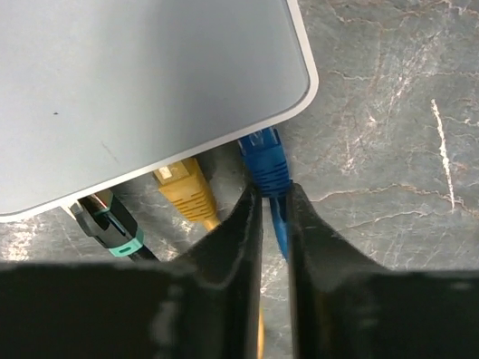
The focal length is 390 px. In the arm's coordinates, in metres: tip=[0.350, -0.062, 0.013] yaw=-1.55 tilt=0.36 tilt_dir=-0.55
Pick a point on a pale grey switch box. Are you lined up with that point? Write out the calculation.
Pale grey switch box: pixel (71, 43)
Spot straight below the gripper: (275, 191)
Error right in the picture ≈ -0.051 m
Error up in the picture ≈ 0.067 m
Picture right, in the arm's axes = (cos(yaw), sin(yaw)) = (cos(-1.55), sin(-1.55)) = (0.021, -1.000)
Picture up, in the arm's axes = (-sin(yaw), cos(yaw)) = (1.000, 0.021)
Move = error right × picture right + error up × picture up = -0.051 × (0.021, -1.000) + 0.067 × (1.000, 0.021) = (0.066, 0.052) m
New position = tip + move = (0.350, -0.062) + (0.066, 0.052) = (0.416, -0.010) m
Length of the move = √(0.066² + 0.052²) = 0.084 m
Lined up (within 0.02 m)? 0.084 ≥ 0.02, so no
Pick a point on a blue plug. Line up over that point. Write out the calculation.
Blue plug: pixel (266, 158)
Spot straight below the gripper: (275, 191)
Error right in the picture ≈ -0.005 m
Error up in the picture ≈ 0.024 m
Picture right, in the arm's axes = (cos(yaw), sin(yaw)) = (cos(-1.55), sin(-1.55)) = (0.021, -1.000)
Picture up, in the arm's axes = (-sin(yaw), cos(yaw)) = (1.000, 0.021)
Move = error right × picture right + error up × picture up = -0.005 × (0.021, -1.000) + 0.024 × (1.000, 0.021) = (0.024, 0.006) m
New position = tip + move = (0.350, -0.062) + (0.024, 0.006) = (0.374, -0.056) m
Length of the move = √(0.024² + 0.006²) = 0.025 m
Lined up already (within 0.02 m)? 0.025 ≥ 0.02, so no
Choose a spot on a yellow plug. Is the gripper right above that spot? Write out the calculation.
Yellow plug: pixel (184, 187)
Spot straight below the gripper: (275, 191)
Error right in the picture ≈ -0.032 m
Error up in the picture ≈ 0.016 m
Picture right, in the arm's axes = (cos(yaw), sin(yaw)) = (cos(-1.55), sin(-1.55)) = (0.021, -1.000)
Picture up, in the arm's axes = (-sin(yaw), cos(yaw)) = (1.000, 0.021)
Move = error right × picture right + error up × picture up = -0.032 × (0.021, -1.000) + 0.016 × (1.000, 0.021) = (0.015, 0.032) m
New position = tip + move = (0.350, -0.062) + (0.015, 0.032) = (0.365, -0.030) m
Length of the move = √(0.015² + 0.032²) = 0.035 m
Lined up (within 0.02 m)? 0.035 ≥ 0.02, so no
